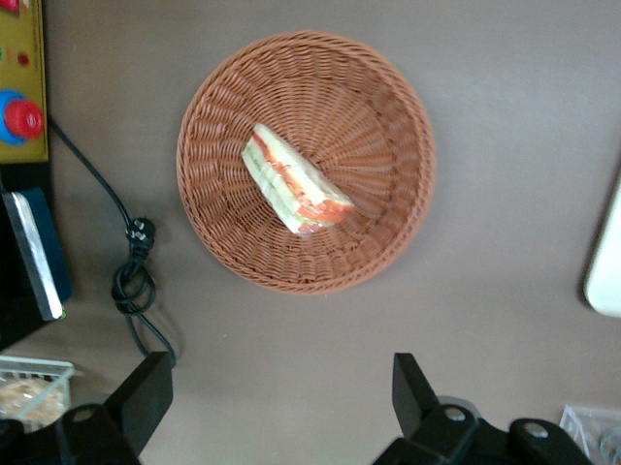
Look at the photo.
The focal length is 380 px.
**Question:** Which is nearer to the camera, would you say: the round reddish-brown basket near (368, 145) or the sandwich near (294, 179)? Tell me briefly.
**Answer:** The sandwich is in front.

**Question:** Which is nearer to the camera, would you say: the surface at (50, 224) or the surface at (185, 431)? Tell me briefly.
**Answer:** The surface at (50, 224) is in front.

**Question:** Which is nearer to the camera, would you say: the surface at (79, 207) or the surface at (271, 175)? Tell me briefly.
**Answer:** The surface at (271, 175) is in front.

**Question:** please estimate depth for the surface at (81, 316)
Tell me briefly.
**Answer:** 55.0 cm or so.

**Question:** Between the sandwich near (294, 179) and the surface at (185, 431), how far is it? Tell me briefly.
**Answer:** The distance is about 45.6 cm.

